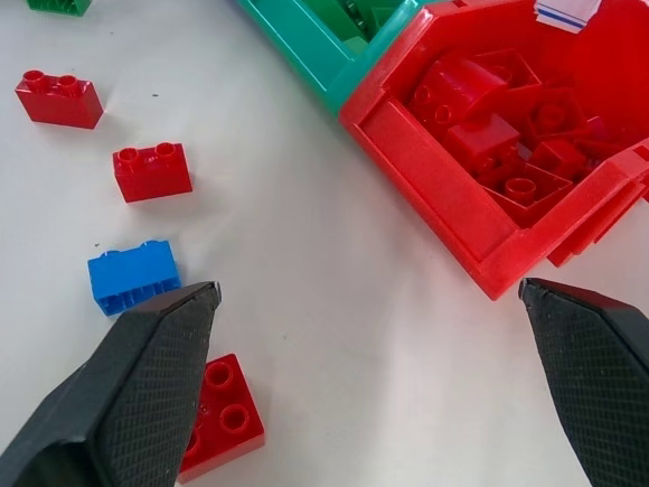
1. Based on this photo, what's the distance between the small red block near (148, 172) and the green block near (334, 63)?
approx 11.1 centimetres
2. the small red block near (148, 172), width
About 3.1 centimetres, judging by the image.
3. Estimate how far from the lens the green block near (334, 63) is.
Somewhere near 23.5 centimetres.
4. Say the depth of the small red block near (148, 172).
That's 20.5 centimetres.
